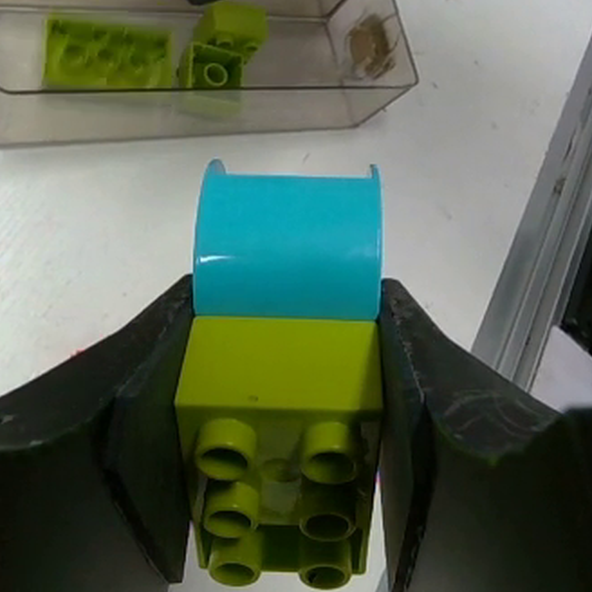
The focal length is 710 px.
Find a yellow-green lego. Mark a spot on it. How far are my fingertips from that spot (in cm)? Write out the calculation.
Where the fingertips would meet: pixel (291, 294), depth ≈ 14.9 cm
Yellow-green lego: pixel (280, 396), depth ≈ 10.6 cm
Forward = object depth - fingertip depth = 10.6 - 14.9 = -4.3 cm
Right of the fingertips ≈ 0.0 cm
Down from the fingertips ≈ 1.1 cm
Straight-line distance = √(forward² + right² + down²) = √((-4.3)² + 0.0² + 1.1²) = 4.4 cm
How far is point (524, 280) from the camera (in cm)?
49.2
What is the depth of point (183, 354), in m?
0.11
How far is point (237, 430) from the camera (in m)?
0.10
